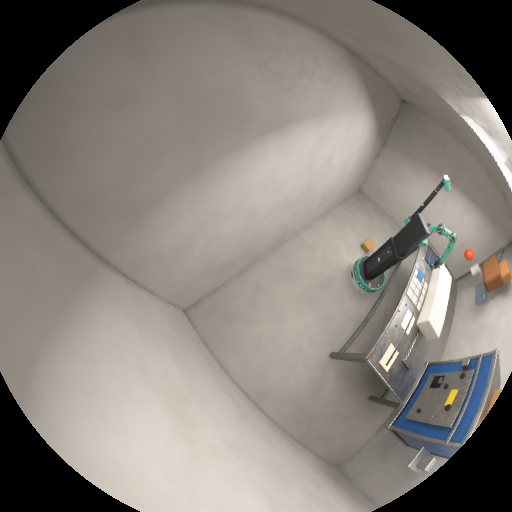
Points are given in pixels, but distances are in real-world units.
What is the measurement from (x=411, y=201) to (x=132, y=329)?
4424 millimetres

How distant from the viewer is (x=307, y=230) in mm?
2598

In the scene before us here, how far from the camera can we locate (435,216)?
193.1 cm

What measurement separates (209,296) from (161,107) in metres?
1.976

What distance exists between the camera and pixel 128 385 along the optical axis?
337mm

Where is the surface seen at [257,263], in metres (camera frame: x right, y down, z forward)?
(0.020, 0.101, 2.284)

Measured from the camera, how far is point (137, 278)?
98.3cm

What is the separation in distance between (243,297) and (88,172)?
195.1 cm

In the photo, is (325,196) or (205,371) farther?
(325,196)

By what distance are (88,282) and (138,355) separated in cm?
38.5

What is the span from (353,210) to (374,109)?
81.56 inches

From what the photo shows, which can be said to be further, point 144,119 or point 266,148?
point 266,148

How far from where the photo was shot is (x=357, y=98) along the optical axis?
865mm

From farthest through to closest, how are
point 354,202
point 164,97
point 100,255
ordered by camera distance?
1. point 354,202
2. point 100,255
3. point 164,97

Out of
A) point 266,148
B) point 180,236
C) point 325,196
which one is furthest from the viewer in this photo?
point 325,196

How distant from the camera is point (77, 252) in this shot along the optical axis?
45.0 cm

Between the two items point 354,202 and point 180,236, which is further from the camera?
point 354,202

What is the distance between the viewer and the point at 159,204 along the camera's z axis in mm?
738

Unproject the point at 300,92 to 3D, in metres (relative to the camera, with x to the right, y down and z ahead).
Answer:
(0.264, -0.972, 0.644)

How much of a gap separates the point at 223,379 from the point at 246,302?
3.164 ft

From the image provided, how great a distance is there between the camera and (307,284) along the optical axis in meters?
2.170

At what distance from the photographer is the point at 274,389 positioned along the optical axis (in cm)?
152.5

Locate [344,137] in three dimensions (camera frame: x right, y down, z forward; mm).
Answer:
(922, -1235, 1289)
